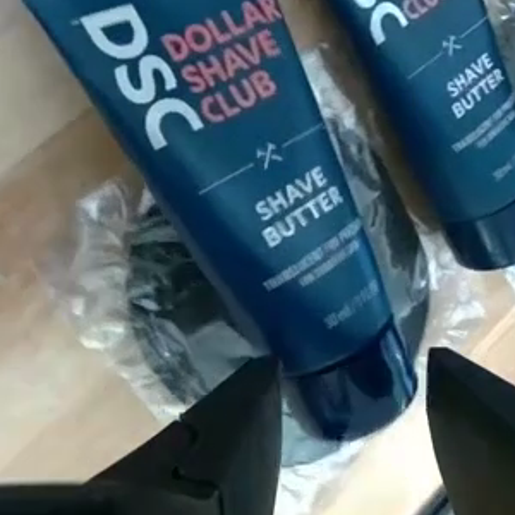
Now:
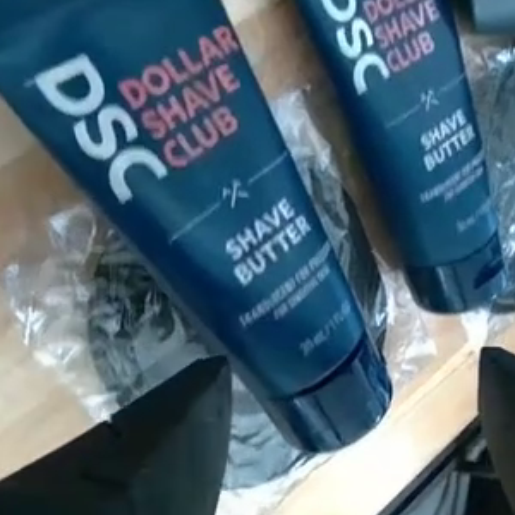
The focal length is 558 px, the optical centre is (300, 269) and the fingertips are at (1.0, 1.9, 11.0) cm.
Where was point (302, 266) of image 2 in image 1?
[332, 237]
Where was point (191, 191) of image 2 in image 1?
[225, 148]
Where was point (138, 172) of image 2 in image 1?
[174, 121]
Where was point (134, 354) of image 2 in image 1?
[177, 333]
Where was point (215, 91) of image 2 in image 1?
[255, 55]
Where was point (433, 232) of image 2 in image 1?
[468, 183]
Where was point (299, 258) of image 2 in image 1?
[329, 227]
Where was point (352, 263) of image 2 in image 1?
[388, 224]
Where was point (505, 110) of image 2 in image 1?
out of view
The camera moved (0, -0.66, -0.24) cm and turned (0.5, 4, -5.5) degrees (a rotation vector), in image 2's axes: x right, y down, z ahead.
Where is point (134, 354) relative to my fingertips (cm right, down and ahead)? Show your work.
In image 1: (177, 333)
Lens distortion: small
Without the rotation = (177, 333) rotated by (-0.5, -4, 5.5) degrees = (129, 325)
Shift in y = 325 - 354 = -29 px
Pixels from centre = 325 - 269 = 56 px
Depth = (focal length × move down - pixels from centre × move ahead) / shift = (558 × (-0.66) - 56 × (-0.24)) / (-29) = (-368.28 - (-13.44)) / (-29) = -354.84 / (-29) = 12.2 cm
Right of the camera = (x - centre x) × depth / focal length = (134 - 300) × 12.2 / 558 = -3.6 cm
Down from the camera = (y - centre y) × depth / focal length = (354 - 269) × 12.2 / 558 = 1.9 cm
From the fingertips = (right, down, depth) - fingertips = (-3.6, 1.9, 12.2) - (1.0, 1.9, 11.0) = (-4.6, 0.0, 1.2) cm
Is that point where the fingertips would close? maybe
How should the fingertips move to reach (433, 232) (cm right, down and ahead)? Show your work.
In image 1: (468, 183)
Lens distortion: small
Without the rotation = (468, 183) rotated by (-0.5, -4, 5.5) degrees = (433, 204)
Shift in y = 204 - 232 = -28 px
Pixels from centre = 204 - 269 = -65 px
Depth = (focal length × move down - pixels from centre × move ahead) / shift = (558 × (-0.66) - (-65) × (-0.24)) / (-28) = (-368.28 - 15.6) / (-28) = -383.88 / (-28) = 13.7 cm
Right of the camera = (x - centre x) × depth / focal length = (433 - 300) × 13.7 / 558 = 3.3 cm
Down from the camera = (y - centre y) × depth / focal length = (232 - 269) × 13.7 / 558 = -0.9 cm
From the fingertips = (right, down, depth) - fingertips = (3.3, -0.9, 13.7) - (1.0, 1.9, 11.0) = (2.3, -2.8, 2.7) cm
Is that point where the fingertips would close? no
